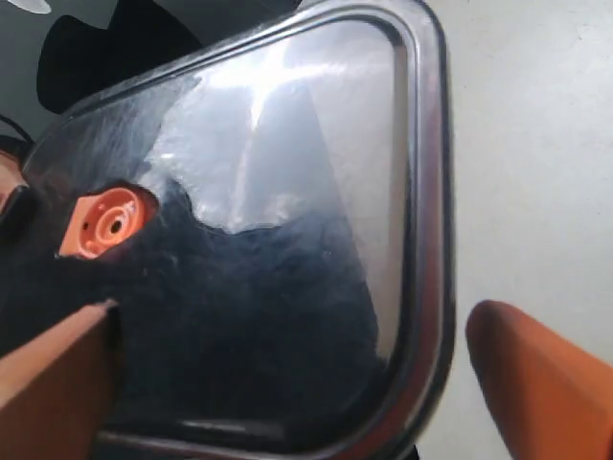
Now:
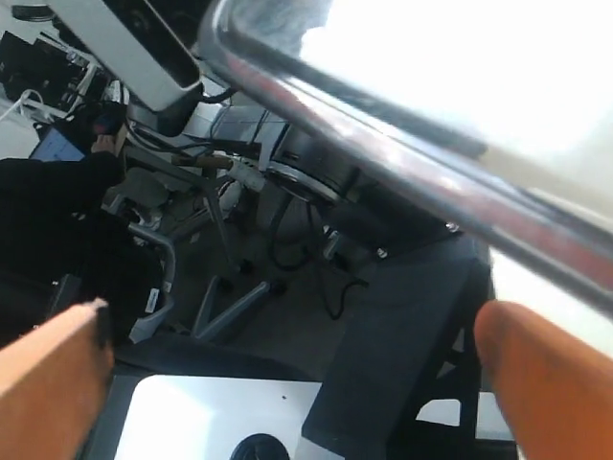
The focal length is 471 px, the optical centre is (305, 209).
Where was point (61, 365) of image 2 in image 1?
on the gripper
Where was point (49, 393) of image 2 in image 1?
on the gripper
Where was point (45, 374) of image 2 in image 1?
on the gripper
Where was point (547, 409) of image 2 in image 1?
on the gripper
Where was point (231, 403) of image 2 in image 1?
out of view
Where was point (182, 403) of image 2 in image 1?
out of view
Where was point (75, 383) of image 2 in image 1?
on the gripper
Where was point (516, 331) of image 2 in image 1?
on the gripper
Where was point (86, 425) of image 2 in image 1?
on the gripper
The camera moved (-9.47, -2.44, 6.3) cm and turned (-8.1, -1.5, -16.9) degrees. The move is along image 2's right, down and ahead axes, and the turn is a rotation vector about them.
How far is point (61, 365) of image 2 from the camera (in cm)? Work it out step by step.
Match in image 1: it moves with the camera, so can't triangulate
Depth by eye: about 9.6 cm
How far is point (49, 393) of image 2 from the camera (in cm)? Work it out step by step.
Match in image 1: it moves with the camera, so can't triangulate
Depth by eye: about 9.2 cm
